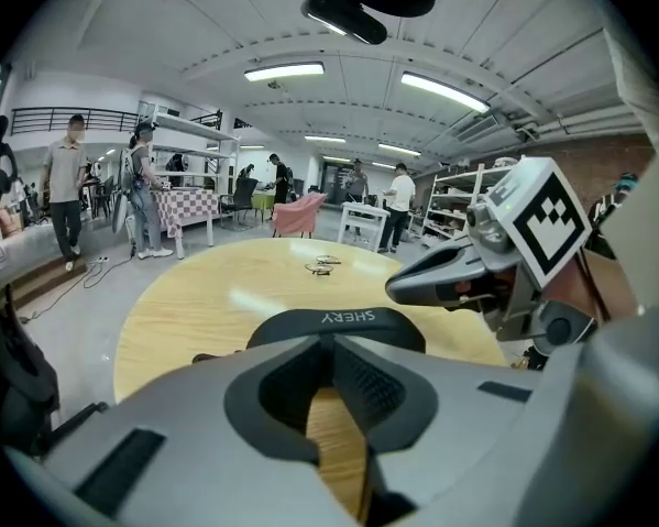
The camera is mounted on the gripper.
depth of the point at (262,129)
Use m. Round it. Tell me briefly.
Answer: Approximately 3.9 m.
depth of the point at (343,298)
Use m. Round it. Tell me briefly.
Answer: Approximately 0.3 m.
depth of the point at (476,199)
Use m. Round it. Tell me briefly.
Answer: Approximately 2.2 m.
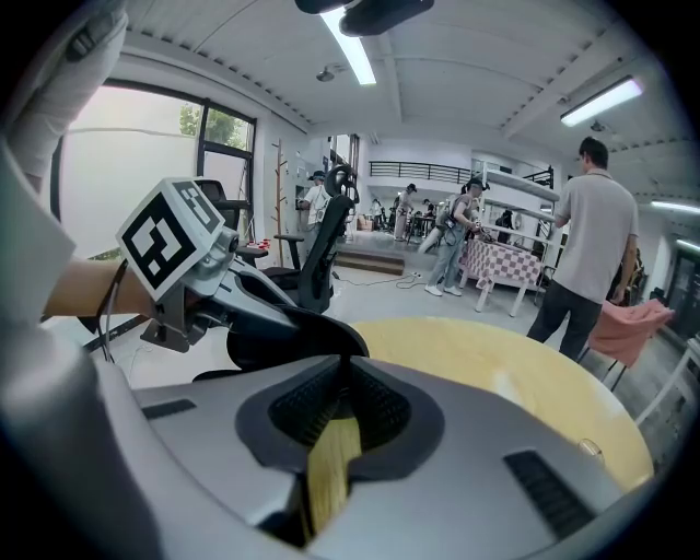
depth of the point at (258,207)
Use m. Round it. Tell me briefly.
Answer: Approximately 2.4 m.
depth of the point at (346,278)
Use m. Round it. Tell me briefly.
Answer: Approximately 2.5 m.
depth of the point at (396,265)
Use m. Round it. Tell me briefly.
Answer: Approximately 2.8 m.
